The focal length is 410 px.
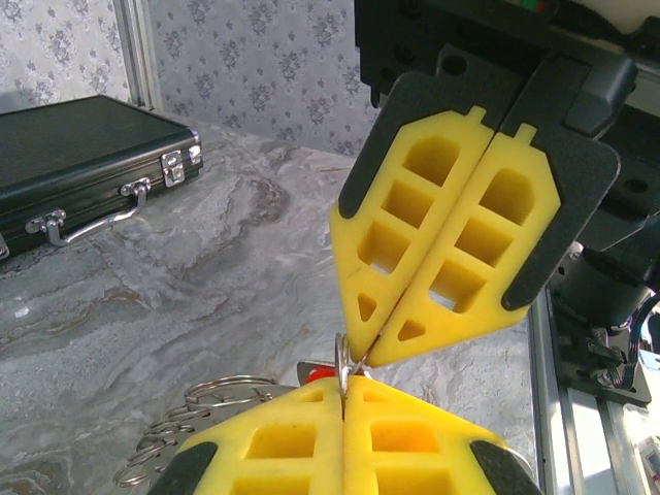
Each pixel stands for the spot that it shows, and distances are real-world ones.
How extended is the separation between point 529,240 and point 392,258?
1.32 inches

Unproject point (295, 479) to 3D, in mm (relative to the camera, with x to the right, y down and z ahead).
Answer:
(-6, 33, 58)

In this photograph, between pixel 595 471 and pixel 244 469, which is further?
pixel 595 471

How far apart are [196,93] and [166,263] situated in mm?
505

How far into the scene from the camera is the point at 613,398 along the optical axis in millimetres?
323

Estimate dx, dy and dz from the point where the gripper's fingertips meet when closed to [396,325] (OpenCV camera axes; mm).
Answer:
(13, -17, 3)

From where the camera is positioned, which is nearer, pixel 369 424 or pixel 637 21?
pixel 369 424

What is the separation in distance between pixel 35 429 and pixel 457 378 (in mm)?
299

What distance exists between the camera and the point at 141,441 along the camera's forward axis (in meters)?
0.244

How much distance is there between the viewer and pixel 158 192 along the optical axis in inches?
18.81

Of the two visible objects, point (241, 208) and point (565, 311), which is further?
point (241, 208)

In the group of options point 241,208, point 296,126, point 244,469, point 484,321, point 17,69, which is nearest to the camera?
point 244,469

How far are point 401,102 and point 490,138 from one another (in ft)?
0.073

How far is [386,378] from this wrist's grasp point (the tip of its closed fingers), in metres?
0.237

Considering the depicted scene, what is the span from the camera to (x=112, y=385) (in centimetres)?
28.7

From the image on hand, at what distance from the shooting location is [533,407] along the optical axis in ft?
1.020

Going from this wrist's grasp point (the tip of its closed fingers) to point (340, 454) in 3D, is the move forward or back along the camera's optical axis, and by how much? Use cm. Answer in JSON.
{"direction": "back", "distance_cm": 3.2}

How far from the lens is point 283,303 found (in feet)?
1.220

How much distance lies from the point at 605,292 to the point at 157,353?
381 mm

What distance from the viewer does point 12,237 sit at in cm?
35.9

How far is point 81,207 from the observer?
403 mm

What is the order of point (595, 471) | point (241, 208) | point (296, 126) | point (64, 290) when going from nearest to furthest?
point (595, 471) → point (64, 290) → point (241, 208) → point (296, 126)

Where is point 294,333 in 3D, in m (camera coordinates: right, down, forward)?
(-0.035, 0.073, 0.345)

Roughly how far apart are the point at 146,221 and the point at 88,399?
22.3 centimetres

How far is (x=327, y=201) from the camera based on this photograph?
1.727ft

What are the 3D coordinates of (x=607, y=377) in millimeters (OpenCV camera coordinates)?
(222, 106, 326)

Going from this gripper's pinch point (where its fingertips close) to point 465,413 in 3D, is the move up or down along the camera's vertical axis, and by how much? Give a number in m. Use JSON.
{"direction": "down", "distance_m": 0.088}
